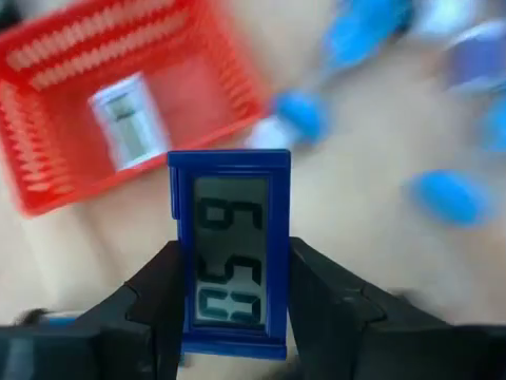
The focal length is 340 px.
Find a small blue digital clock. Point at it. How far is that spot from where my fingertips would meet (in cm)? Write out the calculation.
Where the fingertips would meet: pixel (236, 253), depth ≈ 11.0 cm
Small blue digital clock: pixel (230, 184), depth ≈ 9.1 cm
Forward = object depth - fingertip depth = 9.1 - 11.0 = -1.9 cm
Right of the fingertips ≈ -0.3 cm
Down from the fingertips ≈ -2.1 cm
Total distance = sqrt(forward^2 + right^2 + down^2) = sqrt((-1.9)^2 + (-0.3)^2 + (-2.1)^2) = 2.8 cm
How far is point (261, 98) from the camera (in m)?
0.189
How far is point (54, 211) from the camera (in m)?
0.249
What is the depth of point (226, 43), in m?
0.209
